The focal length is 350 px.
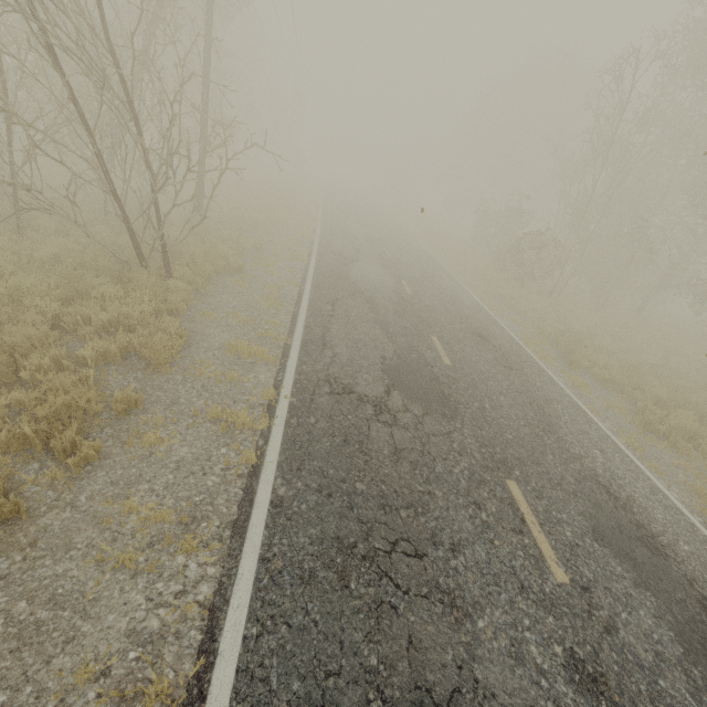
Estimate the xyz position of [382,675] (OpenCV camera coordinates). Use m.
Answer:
(0.25, 2.72, 2.98)

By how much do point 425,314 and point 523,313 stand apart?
6878 millimetres

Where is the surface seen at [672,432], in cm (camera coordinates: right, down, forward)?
(792, 196, 879)

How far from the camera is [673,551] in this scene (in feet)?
17.1

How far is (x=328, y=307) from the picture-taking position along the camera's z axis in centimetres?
979

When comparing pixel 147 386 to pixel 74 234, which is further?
pixel 74 234

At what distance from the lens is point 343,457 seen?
5035 millimetres

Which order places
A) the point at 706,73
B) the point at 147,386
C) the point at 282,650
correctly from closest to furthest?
the point at 282,650 < the point at 147,386 < the point at 706,73

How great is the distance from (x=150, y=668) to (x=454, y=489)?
12.5ft

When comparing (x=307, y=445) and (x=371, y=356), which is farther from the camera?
(x=371, y=356)

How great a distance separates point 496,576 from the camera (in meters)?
4.02

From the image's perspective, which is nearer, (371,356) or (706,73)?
(371,356)

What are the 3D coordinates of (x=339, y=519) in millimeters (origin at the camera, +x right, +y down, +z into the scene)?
(-163, 1960, 4168)

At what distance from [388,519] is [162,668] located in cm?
250

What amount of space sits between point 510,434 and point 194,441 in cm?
543

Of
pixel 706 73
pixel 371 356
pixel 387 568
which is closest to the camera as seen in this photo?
pixel 387 568

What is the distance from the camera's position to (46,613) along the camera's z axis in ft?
9.59

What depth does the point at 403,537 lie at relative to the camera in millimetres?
4160

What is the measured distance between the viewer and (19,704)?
2477 millimetres

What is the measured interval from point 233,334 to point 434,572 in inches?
229

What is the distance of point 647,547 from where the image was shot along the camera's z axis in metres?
5.11

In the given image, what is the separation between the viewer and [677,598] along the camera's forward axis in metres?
4.46
